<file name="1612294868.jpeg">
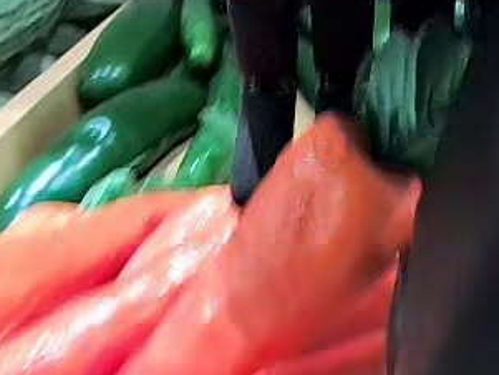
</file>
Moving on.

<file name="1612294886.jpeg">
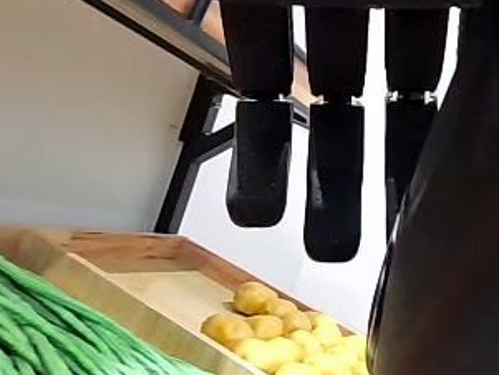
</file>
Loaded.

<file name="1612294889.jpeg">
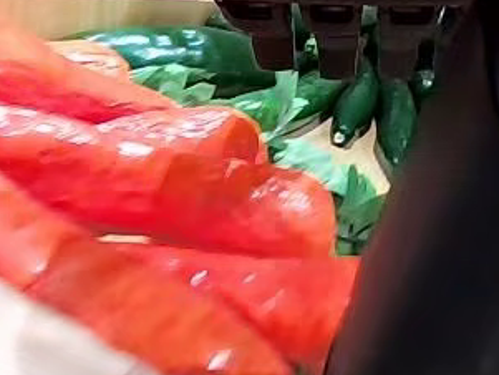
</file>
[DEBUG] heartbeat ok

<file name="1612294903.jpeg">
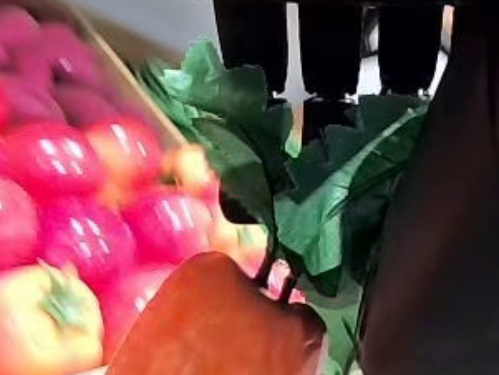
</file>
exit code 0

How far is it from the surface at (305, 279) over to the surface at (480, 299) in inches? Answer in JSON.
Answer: {"value_in": 1.7}
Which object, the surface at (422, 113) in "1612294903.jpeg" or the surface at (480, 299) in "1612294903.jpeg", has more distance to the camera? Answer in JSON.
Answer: {"value": "surface at (422, 113) in \"1612294903.jpeg\""}
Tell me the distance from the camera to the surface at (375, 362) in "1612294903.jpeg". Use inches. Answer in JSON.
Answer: {"value_in": 3.7}
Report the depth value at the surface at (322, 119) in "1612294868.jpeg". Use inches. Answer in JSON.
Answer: {"value_in": 4.2}
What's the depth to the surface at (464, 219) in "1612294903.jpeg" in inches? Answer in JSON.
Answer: {"value_in": 2.4}
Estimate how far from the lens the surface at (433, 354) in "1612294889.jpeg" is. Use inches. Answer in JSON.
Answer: {"value_in": 2.4}
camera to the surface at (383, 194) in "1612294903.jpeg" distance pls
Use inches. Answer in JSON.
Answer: {"value_in": 3.8}
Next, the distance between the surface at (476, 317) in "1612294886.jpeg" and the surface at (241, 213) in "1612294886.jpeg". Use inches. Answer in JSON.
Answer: {"value_in": 3.7}
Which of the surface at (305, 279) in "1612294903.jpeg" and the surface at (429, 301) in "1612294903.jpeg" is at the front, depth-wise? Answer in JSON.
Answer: {"value": "surface at (429, 301) in \"1612294903.jpeg\""}
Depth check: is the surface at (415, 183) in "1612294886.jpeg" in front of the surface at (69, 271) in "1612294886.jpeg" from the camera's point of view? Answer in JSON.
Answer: {"value": true}
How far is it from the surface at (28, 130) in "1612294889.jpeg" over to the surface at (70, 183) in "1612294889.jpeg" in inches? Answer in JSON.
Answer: {"value_in": 0.7}
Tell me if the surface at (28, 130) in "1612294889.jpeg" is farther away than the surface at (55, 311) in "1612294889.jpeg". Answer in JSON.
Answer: {"value": true}
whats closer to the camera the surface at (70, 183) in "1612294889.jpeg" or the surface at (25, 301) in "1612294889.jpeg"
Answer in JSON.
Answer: {"value": "surface at (25, 301) in \"1612294889.jpeg\""}
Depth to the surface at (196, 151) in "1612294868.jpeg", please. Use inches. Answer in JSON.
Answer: {"value_in": 11.9}
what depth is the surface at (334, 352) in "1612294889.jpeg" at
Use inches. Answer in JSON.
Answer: {"value_in": 3.1}
